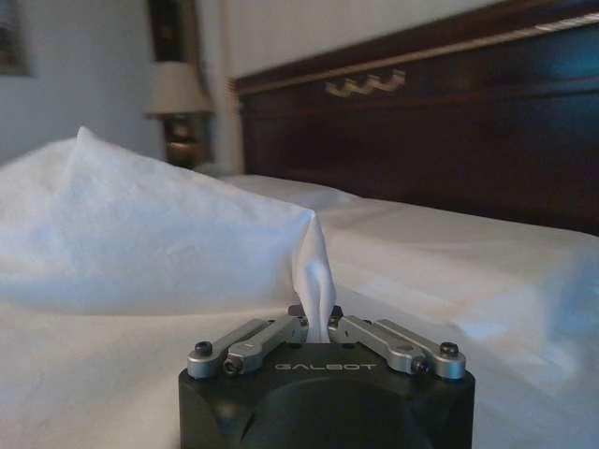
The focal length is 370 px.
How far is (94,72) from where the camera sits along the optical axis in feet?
9.990

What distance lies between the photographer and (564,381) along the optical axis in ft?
1.565

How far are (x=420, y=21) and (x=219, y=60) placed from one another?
1437 mm

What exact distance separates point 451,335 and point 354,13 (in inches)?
46.15

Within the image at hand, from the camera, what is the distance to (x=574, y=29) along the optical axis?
77.2 centimetres

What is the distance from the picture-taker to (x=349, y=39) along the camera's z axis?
133.0 centimetres

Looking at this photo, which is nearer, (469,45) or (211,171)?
(469,45)

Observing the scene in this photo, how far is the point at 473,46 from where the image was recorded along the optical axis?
932 millimetres

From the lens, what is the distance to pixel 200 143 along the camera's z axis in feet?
7.888

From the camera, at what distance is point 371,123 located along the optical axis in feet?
4.181

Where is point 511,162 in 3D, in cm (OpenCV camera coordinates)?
(54.6, -16.5, 92.1)

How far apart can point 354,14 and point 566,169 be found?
88.1 cm

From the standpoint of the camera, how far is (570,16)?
0.766 m

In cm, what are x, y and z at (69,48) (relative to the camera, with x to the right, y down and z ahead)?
(-181.7, -144.3, 291.8)

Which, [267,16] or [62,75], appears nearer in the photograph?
[267,16]

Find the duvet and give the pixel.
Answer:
[317, 271]

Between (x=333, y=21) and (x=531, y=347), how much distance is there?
130.2 centimetres

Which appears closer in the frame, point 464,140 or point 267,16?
point 464,140
